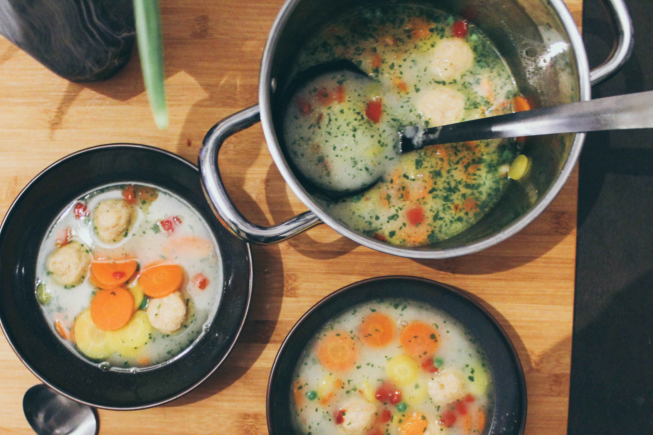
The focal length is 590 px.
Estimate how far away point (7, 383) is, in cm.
44.9
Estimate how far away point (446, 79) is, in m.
0.39
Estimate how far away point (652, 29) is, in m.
0.58
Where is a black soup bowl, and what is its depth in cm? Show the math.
Location: (33, 318)
Endpoints: (62, 159), (159, 402)
Span in the image = sqrt((159 - 62)**2 + (402 - 159)**2) = 262 px
Physical span ~ 19.0 cm
Depth = focal length * physical span / span in the image = 590 * 19.0 / 262 = 42.8 cm
